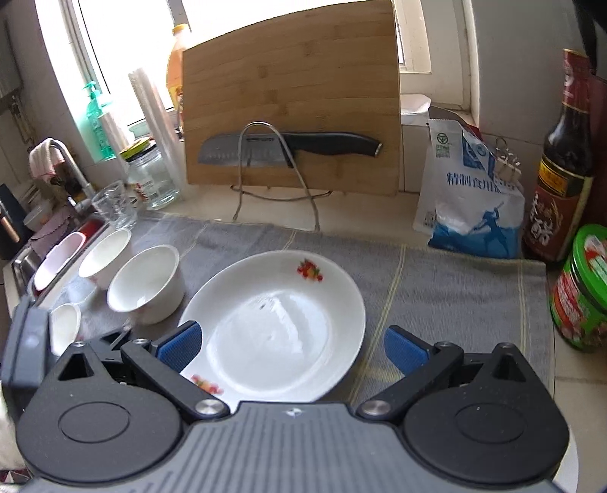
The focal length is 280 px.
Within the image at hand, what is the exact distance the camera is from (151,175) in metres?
0.521

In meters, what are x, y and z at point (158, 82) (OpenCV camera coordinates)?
(-0.284, -0.373, 0.455)

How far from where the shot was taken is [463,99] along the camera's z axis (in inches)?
13.08

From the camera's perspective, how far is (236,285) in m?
0.311

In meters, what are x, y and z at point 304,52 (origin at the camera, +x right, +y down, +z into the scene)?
(0.013, -0.263, 0.286)

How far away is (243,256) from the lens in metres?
0.371

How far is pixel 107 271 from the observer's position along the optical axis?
1.161 feet

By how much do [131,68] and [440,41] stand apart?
33.79 inches

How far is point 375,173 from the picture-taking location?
30.7 centimetres

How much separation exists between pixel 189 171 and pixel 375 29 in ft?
1.230

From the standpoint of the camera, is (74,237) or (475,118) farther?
(74,237)

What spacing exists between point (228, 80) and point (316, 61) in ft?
0.470

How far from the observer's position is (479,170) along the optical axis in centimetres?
25.8

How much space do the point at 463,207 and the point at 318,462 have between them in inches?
11.93

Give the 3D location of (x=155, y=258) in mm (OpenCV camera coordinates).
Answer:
(-187, -2, 350)

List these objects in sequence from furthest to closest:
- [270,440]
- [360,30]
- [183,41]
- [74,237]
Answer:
[74,237] > [183,41] > [360,30] > [270,440]

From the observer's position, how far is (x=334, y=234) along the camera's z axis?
0.362m

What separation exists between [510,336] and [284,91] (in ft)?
1.252

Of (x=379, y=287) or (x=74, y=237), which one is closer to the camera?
(x=379, y=287)

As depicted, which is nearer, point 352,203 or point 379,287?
point 379,287

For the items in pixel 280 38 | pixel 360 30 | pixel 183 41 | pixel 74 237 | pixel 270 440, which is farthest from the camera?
pixel 74 237

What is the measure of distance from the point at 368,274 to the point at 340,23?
1.007 ft

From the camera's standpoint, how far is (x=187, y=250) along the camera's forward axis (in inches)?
16.26
